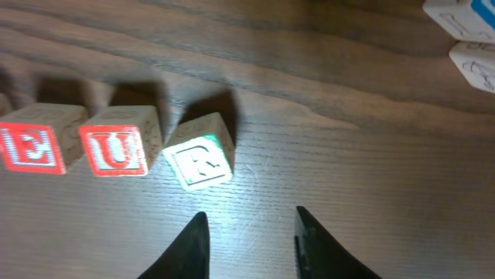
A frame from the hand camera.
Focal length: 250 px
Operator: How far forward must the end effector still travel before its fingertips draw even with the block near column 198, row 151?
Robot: 4.3 cm forward.
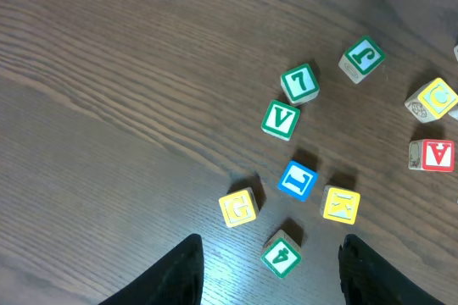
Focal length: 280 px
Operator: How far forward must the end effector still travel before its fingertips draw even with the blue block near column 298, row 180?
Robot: 15.3 cm forward.
